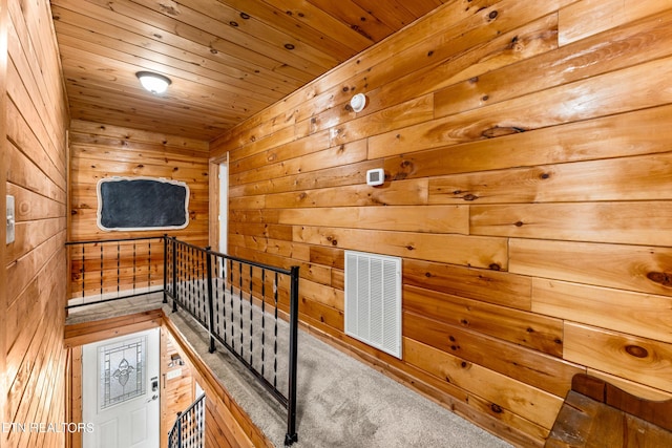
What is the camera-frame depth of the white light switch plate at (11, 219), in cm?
94.2
